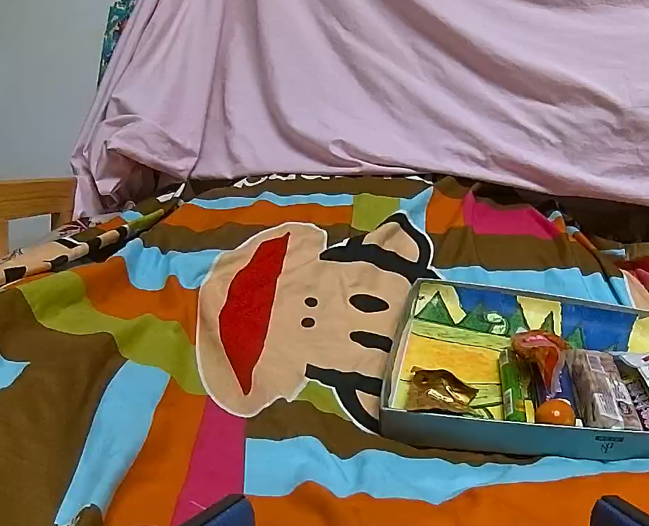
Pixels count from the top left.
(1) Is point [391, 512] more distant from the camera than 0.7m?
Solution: No.
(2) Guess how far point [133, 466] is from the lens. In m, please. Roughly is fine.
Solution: 0.30
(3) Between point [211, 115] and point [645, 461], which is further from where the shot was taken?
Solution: point [211, 115]
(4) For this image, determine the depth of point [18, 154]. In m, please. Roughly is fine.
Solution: 1.19
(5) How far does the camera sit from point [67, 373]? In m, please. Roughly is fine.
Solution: 0.35
